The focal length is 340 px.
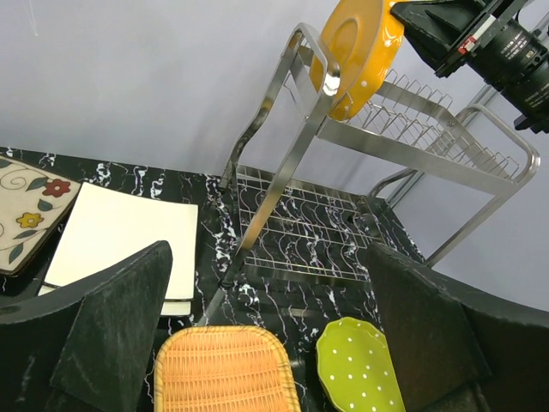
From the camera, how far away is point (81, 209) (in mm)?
560

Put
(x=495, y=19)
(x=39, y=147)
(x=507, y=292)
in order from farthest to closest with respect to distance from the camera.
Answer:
1. (x=507, y=292)
2. (x=39, y=147)
3. (x=495, y=19)

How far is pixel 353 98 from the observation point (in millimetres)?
409

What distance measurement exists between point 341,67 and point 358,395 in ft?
1.693

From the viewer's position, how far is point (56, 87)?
0.576 m

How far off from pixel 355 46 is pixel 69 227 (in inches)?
19.68

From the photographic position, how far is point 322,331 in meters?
0.633

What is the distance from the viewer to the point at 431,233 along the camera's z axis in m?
0.972

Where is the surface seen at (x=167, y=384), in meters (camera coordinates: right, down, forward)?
(-0.140, 0.226, 0.429)

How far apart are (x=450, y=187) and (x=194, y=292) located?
75.4 cm

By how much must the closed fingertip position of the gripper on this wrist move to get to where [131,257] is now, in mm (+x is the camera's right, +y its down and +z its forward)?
(-50, -2, -29)

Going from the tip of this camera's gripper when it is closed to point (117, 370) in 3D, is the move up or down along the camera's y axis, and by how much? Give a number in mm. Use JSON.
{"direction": "down", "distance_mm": 28}

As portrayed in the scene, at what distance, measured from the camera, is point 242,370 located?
1.623 feet

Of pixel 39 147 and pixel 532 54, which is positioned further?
pixel 39 147

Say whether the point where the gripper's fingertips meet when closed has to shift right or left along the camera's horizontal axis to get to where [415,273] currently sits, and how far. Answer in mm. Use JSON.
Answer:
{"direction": "right", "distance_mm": 47}

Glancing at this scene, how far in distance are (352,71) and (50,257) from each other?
1.701ft

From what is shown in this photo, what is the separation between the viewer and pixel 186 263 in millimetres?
579

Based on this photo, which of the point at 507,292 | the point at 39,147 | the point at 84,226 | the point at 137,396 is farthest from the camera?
the point at 507,292

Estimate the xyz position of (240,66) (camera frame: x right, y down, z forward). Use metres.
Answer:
(-0.068, -0.274, 0.639)

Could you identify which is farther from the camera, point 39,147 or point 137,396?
point 39,147

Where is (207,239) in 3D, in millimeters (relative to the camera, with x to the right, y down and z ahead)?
(-139, 60, 677)

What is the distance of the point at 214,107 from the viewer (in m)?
0.688

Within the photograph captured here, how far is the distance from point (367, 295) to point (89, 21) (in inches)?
28.92

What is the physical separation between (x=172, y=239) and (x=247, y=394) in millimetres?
284

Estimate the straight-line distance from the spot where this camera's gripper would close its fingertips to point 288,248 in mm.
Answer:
608

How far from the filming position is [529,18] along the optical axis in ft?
2.459

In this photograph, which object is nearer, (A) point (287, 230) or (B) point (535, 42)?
(B) point (535, 42)
